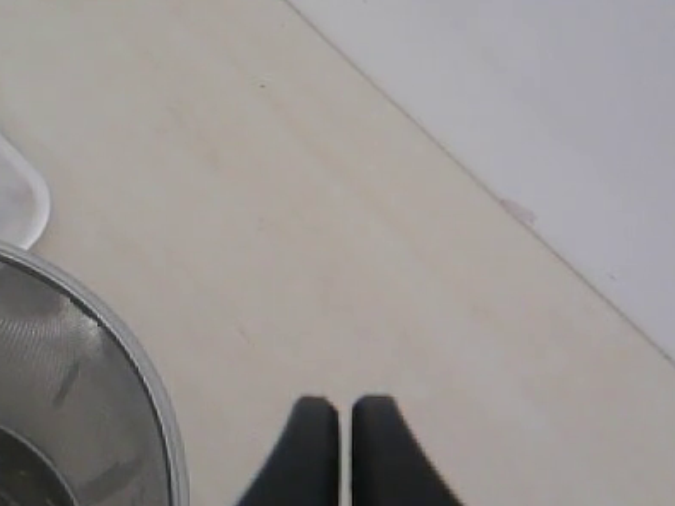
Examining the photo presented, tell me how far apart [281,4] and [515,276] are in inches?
8.23

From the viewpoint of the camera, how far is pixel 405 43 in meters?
0.43

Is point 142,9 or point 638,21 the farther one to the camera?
point 142,9

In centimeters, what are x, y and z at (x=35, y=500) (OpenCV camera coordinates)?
(-10.4, 8.5, 29.8)

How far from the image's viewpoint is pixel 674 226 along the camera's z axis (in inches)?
14.48

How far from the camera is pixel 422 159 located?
450 mm

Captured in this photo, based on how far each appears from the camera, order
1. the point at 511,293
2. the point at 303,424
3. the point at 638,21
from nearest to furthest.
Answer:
the point at 303,424
the point at 638,21
the point at 511,293

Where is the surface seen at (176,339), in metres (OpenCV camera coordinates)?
(-0.072, 0.039, 0.382)

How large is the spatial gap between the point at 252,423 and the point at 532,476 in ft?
0.41

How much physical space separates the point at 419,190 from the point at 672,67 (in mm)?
151

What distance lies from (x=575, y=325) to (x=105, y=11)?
303mm

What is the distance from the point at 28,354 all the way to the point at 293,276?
12.6cm

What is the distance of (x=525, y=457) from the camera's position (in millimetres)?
379

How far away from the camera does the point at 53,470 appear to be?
11.33 inches

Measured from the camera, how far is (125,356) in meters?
0.30

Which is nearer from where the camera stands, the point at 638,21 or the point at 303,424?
the point at 303,424

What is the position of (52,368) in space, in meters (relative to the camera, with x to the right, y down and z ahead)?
(-0.109, 0.044, 0.328)

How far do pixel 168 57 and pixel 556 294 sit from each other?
24.1cm

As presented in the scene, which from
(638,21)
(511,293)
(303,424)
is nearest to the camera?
(303,424)

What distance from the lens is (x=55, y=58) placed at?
44.7 cm

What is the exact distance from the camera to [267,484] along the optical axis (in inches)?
3.47

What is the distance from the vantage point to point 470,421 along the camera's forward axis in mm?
383

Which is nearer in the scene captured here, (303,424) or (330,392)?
(303,424)
